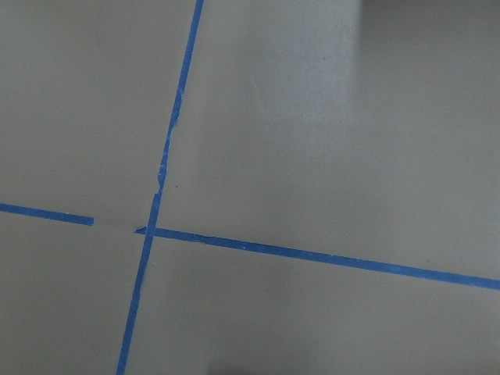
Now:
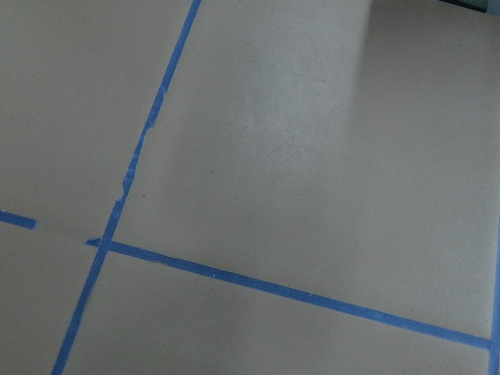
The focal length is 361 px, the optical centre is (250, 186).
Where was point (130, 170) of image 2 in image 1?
[162, 166]
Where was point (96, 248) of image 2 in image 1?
[144, 235]
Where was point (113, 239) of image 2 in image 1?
[157, 226]
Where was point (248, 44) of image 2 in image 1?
[251, 35]
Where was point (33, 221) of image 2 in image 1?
[92, 219]
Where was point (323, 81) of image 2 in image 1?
[324, 59]
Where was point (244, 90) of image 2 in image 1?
[252, 79]
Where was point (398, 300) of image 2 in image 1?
[413, 253]
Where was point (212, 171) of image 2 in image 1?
[232, 157]
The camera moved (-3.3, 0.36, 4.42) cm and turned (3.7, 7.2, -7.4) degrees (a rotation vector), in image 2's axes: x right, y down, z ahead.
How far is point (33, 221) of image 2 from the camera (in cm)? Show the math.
Same point in image 1: (92, 219)
Lens distortion: small
Corrected for the turn = (92, 219) rotated by (-3.7, -7.2, 7.4) degrees = (28, 220)
Parallax in x = 28 - 33 = -5 px, too small to triangulate
Depth by eye ≈ 35.9 cm
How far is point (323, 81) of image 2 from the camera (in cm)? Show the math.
Same point in image 1: (324, 59)
Lens distortion: small
Corrected for the turn = (324, 59) rotated by (-3.7, -7.2, 7.4) degrees = (290, 94)
Parallax in x = 290 - 323 = -33 px
Pixels from centre = 290 - 250 = 40 px
Depth = (focal length · move right - pixels from centre · move ahead) / parallax = (361 · (-3.3) - 40 · 4.42) / (-33) = (-1191.3 - 176.8) / (-33) = -1368.1 / (-33) = 41.5 cm
